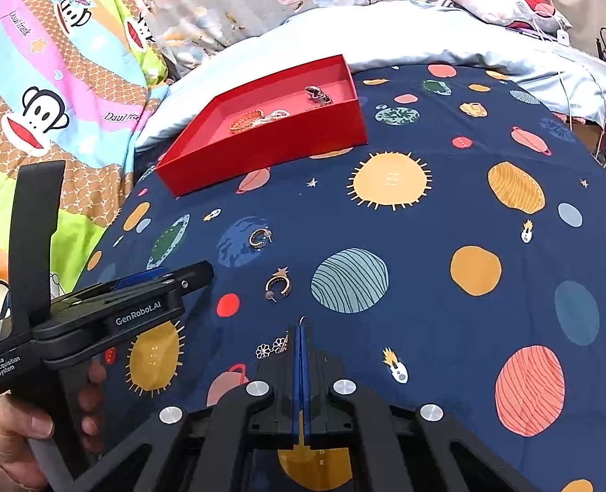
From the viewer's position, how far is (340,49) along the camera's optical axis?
47.0 centimetres

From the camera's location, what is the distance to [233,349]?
169 mm

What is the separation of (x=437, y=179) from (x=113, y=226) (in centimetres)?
44.3

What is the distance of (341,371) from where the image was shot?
3.44 inches

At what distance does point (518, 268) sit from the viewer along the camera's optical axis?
13.4 cm

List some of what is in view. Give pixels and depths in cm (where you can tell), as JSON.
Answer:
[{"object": "bright cartoon monkey quilt", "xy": [30, 98]}, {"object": "dangling flower earring", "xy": [274, 346]}, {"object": "red tray", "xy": [272, 152], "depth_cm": 27.5}]

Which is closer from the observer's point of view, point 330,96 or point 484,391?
point 484,391

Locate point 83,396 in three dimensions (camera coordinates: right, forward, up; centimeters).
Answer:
(-13.0, 10.6, -8.6)

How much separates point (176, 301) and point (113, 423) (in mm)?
148

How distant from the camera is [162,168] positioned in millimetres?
289

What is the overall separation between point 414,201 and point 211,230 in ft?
0.60

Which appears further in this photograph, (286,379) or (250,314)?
(250,314)

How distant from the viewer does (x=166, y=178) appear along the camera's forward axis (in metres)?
0.30

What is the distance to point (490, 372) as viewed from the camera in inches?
4.23

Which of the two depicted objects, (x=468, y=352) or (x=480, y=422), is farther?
(x=468, y=352)

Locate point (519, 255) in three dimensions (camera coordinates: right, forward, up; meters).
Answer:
(0.139, 0.139, -0.003)

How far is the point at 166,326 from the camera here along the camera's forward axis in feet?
0.66

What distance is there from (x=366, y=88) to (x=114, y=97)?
72.2 cm
